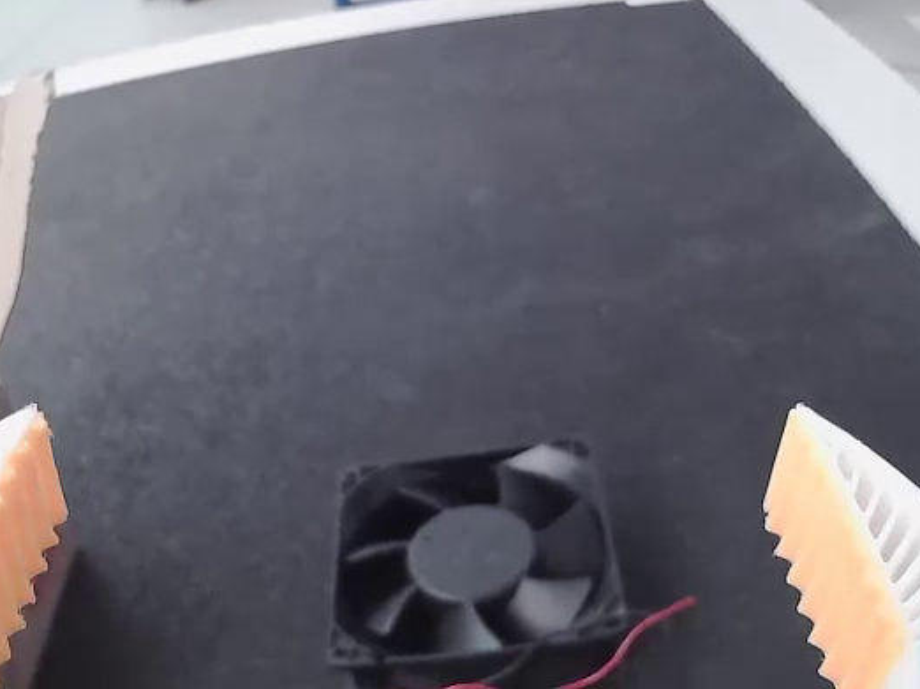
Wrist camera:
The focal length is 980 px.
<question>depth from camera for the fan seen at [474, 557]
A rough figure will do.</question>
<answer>I'd estimate 31 centimeters.</answer>
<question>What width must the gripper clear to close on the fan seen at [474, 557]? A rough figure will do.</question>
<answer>Maybe 9 centimeters.</answer>
